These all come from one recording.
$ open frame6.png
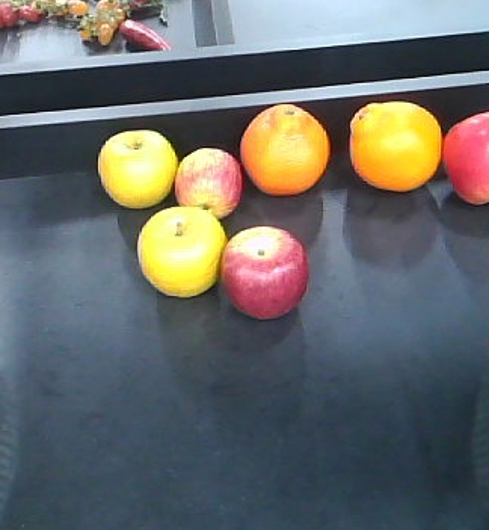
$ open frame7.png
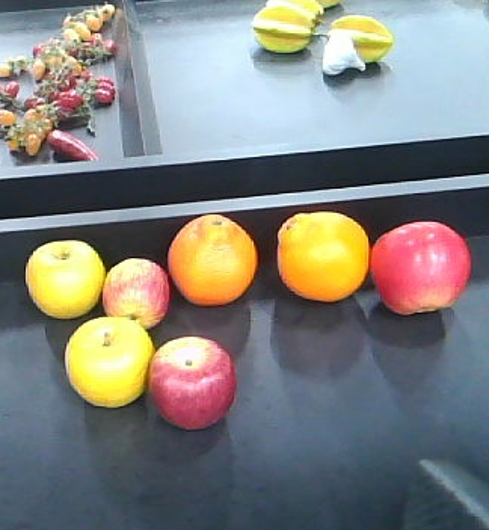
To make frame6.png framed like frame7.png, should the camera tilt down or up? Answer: up
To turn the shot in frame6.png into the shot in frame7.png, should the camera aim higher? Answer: yes
